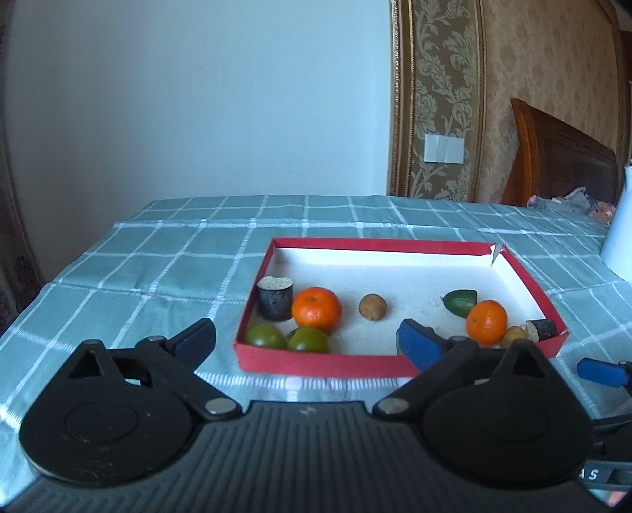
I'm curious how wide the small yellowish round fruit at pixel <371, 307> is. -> That'd be about 0.028 metres.
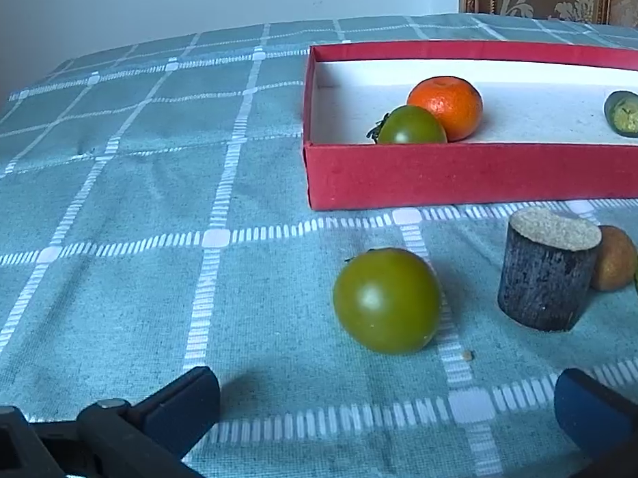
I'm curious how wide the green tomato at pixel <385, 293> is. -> That'd be about 0.034 metres.
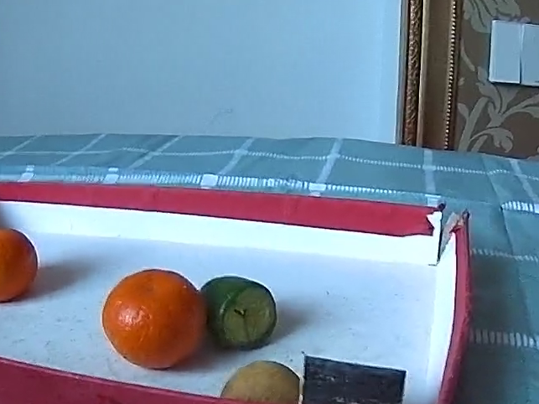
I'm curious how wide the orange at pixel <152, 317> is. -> That'd be about 0.044 metres.
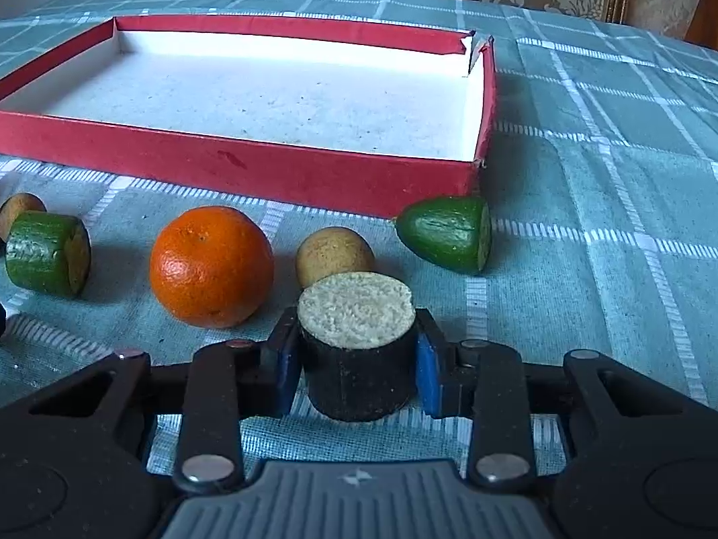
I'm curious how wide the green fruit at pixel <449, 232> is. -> That'd be about 0.037 metres.
